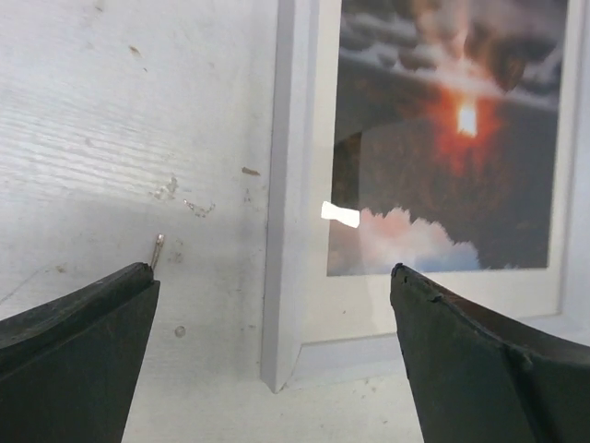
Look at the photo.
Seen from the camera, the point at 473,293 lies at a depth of 13.9 inches.
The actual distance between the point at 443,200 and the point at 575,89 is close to 8.4 inches.
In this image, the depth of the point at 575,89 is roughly 16.1 inches.
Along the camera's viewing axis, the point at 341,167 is 11.4 inches out.
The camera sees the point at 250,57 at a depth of 10.1 inches.
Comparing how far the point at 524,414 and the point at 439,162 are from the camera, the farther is the point at 439,162.
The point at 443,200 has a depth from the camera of 13.1 inches.
